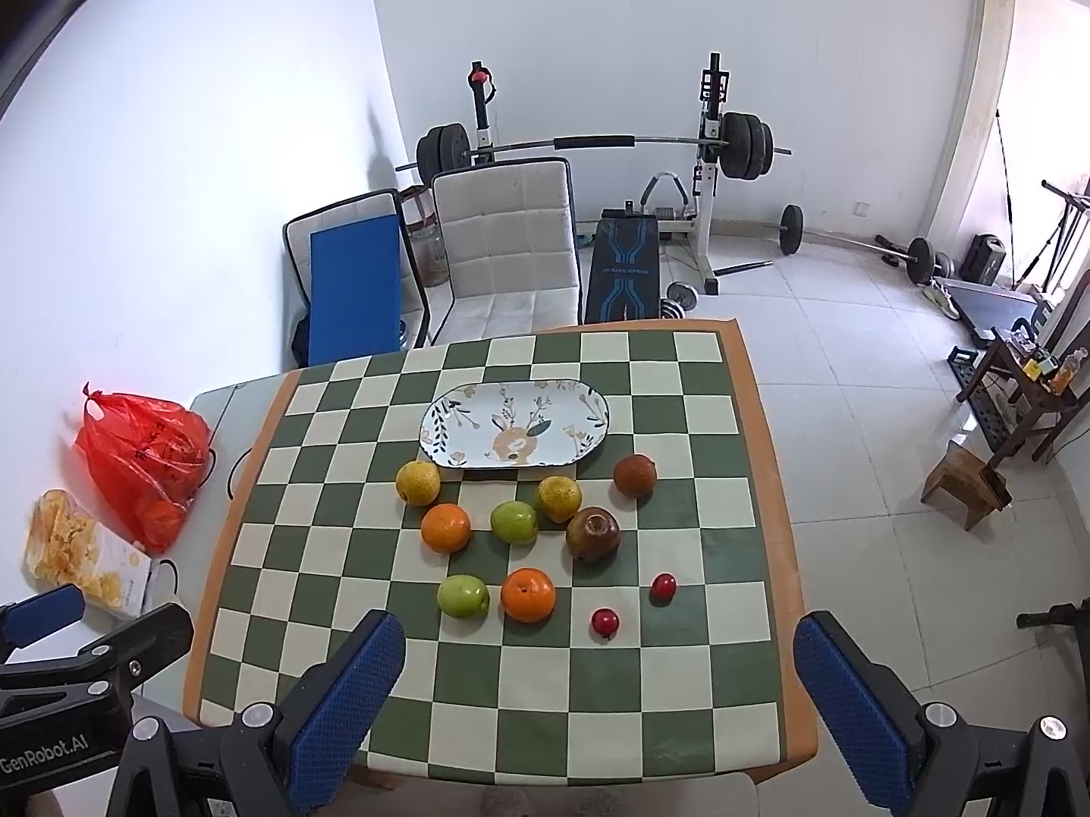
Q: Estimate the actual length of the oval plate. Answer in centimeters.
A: about 28.0 centimetres
